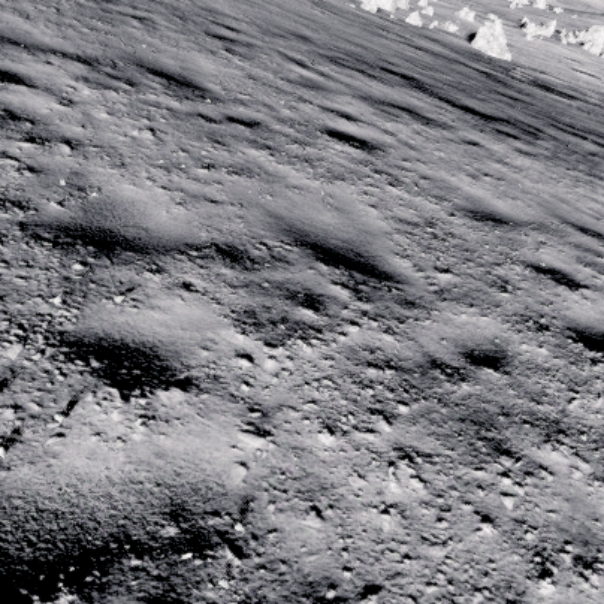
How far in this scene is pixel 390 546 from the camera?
2.00m

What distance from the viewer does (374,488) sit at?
7.30 feet

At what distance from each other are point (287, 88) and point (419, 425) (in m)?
6.36

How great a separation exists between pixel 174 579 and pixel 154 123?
4.54 metres

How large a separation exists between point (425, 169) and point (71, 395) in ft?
17.1

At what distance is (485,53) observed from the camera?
19.9m

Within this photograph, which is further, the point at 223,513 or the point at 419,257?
the point at 419,257

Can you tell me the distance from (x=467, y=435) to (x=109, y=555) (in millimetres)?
1852

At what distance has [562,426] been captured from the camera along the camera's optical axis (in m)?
2.84

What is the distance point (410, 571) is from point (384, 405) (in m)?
0.94

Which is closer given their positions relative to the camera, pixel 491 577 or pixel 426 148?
pixel 491 577

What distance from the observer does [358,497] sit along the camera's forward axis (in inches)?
85.4

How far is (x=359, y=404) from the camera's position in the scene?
8.70 feet

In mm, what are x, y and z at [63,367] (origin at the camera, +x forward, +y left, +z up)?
(2471, 1128, -326)

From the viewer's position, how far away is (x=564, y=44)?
29570 mm

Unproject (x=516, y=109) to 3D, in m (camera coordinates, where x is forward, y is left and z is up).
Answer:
(11.90, -5.48, 4.85)

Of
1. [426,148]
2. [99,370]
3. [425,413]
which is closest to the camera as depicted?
[99,370]

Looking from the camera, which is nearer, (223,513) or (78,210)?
(223,513)

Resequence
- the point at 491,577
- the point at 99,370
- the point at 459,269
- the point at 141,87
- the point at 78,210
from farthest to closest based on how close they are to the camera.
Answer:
the point at 141,87, the point at 459,269, the point at 78,210, the point at 99,370, the point at 491,577

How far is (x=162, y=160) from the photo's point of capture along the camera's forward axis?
4.52 meters

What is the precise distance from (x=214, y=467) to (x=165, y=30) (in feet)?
26.9

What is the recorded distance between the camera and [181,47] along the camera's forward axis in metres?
7.86

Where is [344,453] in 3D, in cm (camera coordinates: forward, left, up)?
(236, -22, -77)
